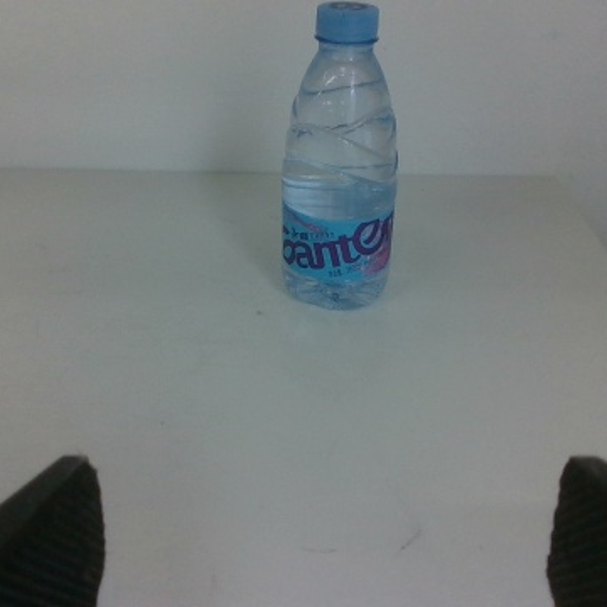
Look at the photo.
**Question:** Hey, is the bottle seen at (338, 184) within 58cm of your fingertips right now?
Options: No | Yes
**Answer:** Yes

